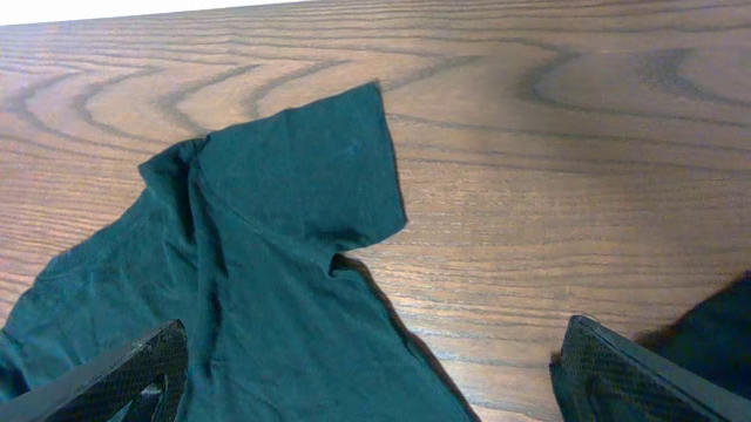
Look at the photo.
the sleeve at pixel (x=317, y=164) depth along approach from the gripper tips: 24.3 cm
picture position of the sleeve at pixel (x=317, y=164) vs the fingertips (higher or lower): Higher
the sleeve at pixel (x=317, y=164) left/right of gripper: Left
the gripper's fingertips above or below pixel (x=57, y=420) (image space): Above
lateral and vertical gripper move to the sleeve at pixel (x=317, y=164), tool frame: 4.9 cm to the left, 3.0 cm down
